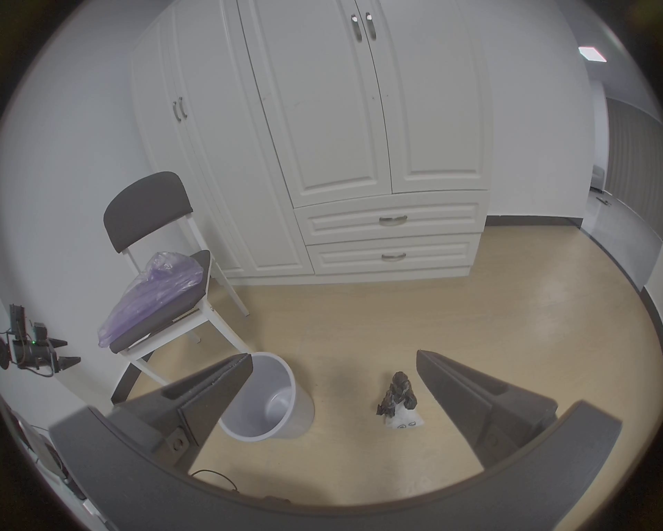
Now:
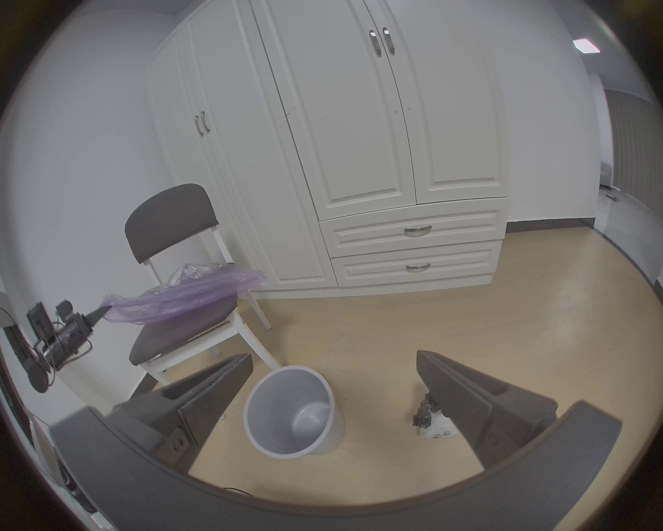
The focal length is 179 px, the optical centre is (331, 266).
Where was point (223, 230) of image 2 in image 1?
[199, 216]
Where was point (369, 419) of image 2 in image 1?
[338, 405]
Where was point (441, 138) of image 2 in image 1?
[420, 127]
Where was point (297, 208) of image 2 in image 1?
[272, 195]
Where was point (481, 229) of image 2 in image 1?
[459, 221]
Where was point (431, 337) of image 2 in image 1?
[403, 327]
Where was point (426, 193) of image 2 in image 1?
[402, 182]
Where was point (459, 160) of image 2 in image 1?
[438, 150]
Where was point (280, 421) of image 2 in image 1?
[253, 406]
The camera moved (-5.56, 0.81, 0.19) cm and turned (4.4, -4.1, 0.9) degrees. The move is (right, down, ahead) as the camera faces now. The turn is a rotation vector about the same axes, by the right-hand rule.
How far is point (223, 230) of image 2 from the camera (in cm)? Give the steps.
Match in image 1: (199, 216)
Lens distortion: too large to triangulate
Depth by eye ≈ 88.2 cm
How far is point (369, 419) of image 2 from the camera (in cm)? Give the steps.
Match in image 1: (338, 405)
Lens distortion: too large to triangulate
Depth by eye ≈ 44.5 cm
